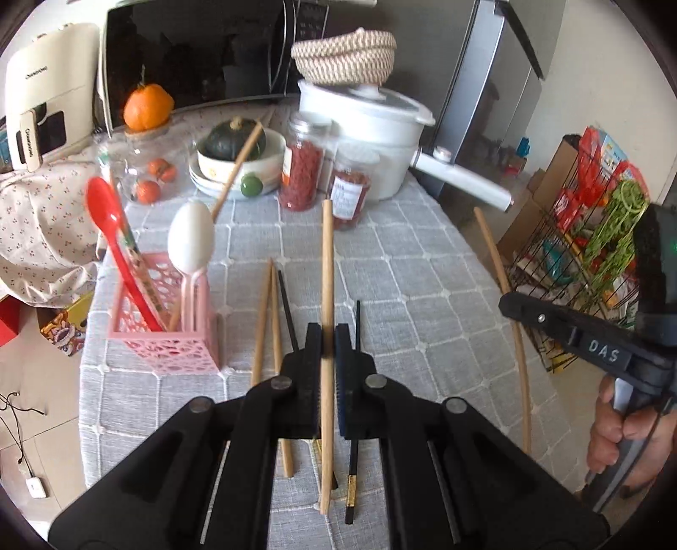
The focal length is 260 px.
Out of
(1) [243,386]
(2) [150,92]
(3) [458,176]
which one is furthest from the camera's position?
(3) [458,176]

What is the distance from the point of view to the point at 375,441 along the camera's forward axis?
20.0cm

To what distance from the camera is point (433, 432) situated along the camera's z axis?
0.197 ft

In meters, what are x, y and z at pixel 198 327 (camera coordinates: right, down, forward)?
(-0.084, 0.040, 0.151)

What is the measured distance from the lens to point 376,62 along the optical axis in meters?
0.29

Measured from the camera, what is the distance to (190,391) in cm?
20.0

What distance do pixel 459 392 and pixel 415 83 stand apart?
2.036ft

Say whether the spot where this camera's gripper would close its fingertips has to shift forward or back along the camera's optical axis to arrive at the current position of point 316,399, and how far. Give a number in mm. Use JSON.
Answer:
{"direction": "back", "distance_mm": 56}

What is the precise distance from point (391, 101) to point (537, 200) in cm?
84.4

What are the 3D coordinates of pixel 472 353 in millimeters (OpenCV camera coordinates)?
(184, 110, 279)

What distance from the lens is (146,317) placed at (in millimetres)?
170

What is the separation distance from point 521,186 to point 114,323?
8.632 feet

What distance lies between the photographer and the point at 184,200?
1.203 ft

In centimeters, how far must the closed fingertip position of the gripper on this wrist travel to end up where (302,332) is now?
14.5

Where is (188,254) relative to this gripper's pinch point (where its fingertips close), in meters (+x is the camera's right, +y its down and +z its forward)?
(-0.091, -0.043, 0.024)

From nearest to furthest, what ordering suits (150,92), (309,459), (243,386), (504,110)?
(309,459) → (243,386) → (150,92) → (504,110)

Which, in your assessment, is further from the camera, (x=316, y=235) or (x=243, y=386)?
(x=316, y=235)

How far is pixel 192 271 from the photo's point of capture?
0.17 metres

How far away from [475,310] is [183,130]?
58.5cm

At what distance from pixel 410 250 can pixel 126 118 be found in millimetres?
480

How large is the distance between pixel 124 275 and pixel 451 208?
0.81 metres

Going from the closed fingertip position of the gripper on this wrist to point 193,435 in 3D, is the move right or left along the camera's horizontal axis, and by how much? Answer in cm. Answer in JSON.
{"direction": "left", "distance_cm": 3.5}

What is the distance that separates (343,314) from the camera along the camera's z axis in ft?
0.96

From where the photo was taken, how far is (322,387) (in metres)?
0.12

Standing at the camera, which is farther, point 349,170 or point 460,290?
point 460,290

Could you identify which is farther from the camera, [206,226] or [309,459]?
[309,459]

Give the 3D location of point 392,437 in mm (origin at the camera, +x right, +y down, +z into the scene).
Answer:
(17, 43, 54)
